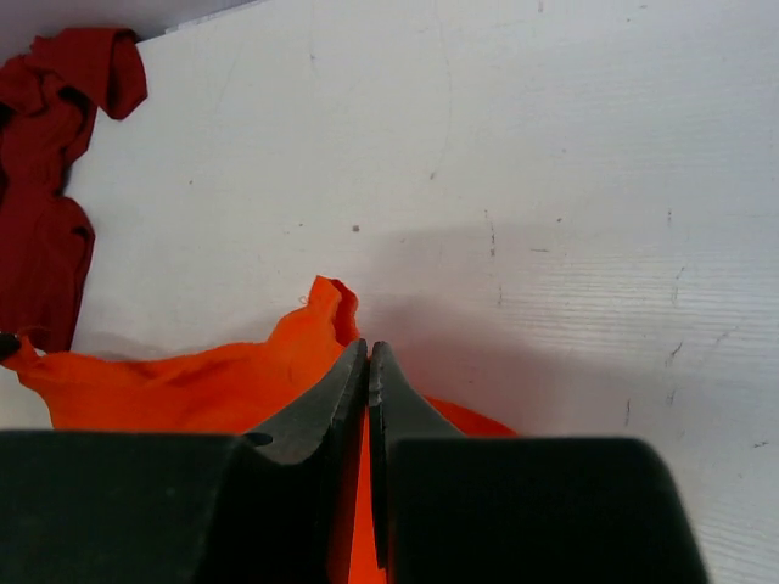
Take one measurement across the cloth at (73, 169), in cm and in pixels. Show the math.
Physical size ≈ 34.6 cm
Edges: (73, 29), (73, 331)
Apparent size = 331 - 29 = 302 px
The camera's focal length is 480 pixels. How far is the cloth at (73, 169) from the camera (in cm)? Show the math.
Depth = focal length * physical size / apparent size = 480 * 34.6 / 302 = 55.0 cm
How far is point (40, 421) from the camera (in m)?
0.58
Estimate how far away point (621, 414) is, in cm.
28.1
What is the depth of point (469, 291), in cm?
33.2
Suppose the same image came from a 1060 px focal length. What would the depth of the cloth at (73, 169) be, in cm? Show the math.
Depth = focal length * physical size / apparent size = 1060 * 34.6 / 302 = 121.4 cm
